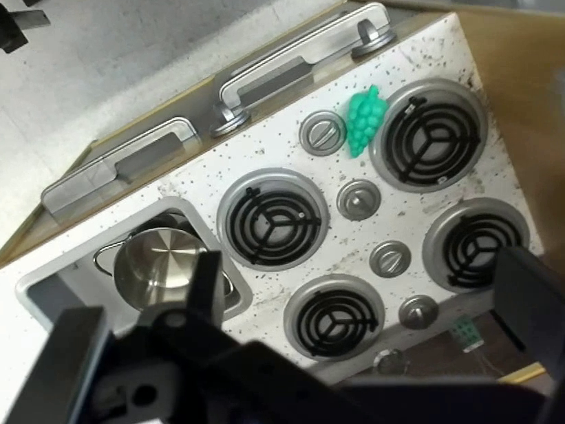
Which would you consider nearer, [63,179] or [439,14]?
[439,14]

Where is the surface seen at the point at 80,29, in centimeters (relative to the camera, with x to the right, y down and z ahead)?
(-41.2, -37.4, 102.5)

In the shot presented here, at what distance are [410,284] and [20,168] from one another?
3.004 feet

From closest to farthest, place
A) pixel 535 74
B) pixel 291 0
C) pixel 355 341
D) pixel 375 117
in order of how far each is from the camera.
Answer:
pixel 535 74 < pixel 375 117 < pixel 355 341 < pixel 291 0

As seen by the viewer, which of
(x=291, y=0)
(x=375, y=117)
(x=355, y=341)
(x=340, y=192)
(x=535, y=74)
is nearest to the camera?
(x=535, y=74)

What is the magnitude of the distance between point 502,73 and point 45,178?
1.01m

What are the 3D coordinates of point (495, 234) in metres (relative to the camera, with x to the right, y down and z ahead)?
(0.251, 0.027, 0.602)

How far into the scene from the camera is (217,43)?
106.3 cm

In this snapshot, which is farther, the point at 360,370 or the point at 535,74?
the point at 360,370

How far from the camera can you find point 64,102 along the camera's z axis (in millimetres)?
1083

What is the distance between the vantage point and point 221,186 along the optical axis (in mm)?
584

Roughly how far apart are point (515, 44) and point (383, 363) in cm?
45.0

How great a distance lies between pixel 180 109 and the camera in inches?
34.39

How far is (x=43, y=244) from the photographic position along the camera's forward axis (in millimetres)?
600

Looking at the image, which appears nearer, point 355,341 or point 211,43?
point 355,341

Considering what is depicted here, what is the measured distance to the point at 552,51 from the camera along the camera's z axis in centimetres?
37.5

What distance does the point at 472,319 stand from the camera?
0.69 m

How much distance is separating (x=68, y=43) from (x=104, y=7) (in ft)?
0.34

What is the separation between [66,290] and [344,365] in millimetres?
397

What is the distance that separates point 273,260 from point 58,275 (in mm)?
296

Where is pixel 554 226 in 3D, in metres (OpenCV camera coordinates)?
(0.292, 0.016, 0.547)

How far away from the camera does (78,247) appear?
0.60 metres

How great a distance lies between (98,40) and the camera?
3.406ft
